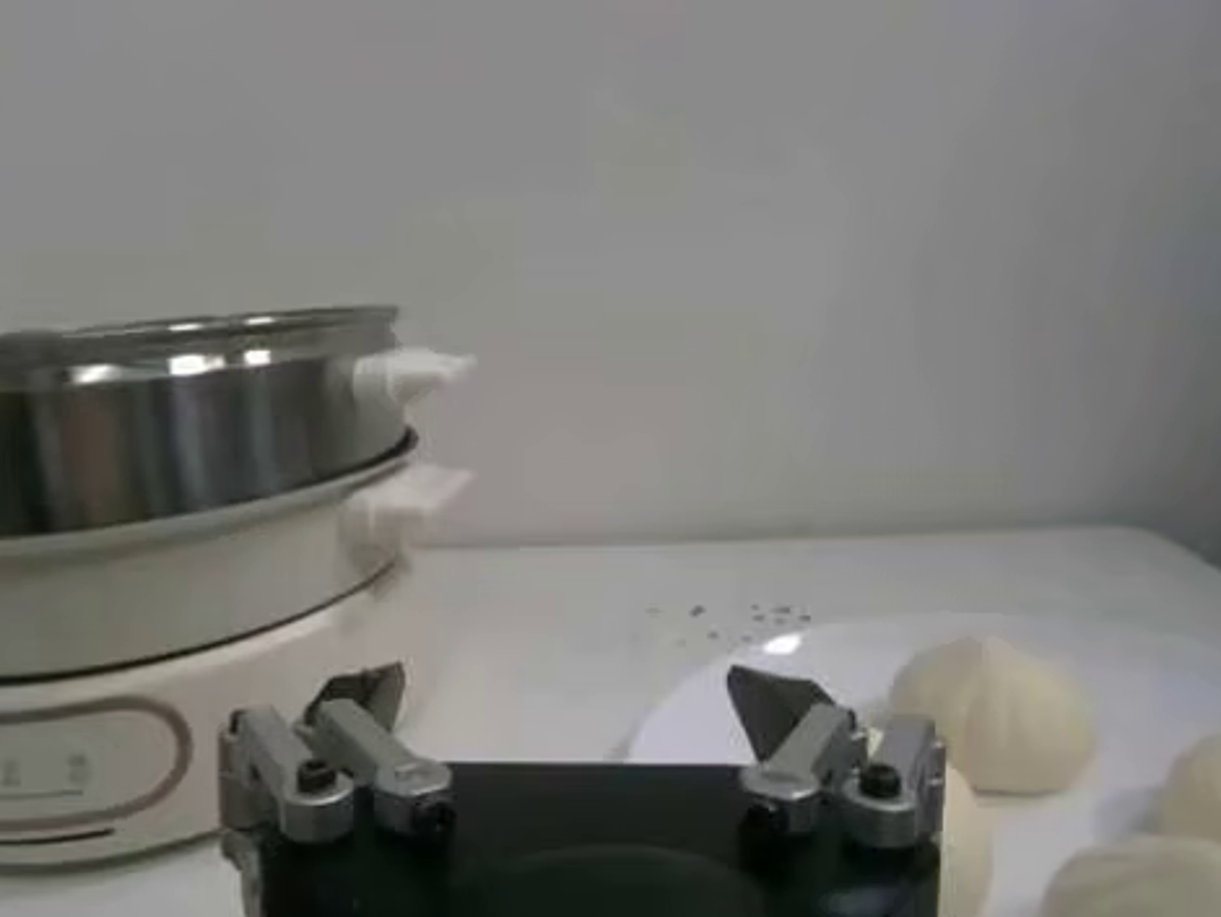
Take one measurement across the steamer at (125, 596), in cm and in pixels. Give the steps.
Physical size ≈ 21.7 cm
Endpoints: (105, 327), (145, 853)
Size in the image = √((145 - 105)² + (853 - 327)²) = 528 px
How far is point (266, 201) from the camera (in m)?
0.722
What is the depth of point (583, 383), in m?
0.720
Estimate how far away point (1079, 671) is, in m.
0.454
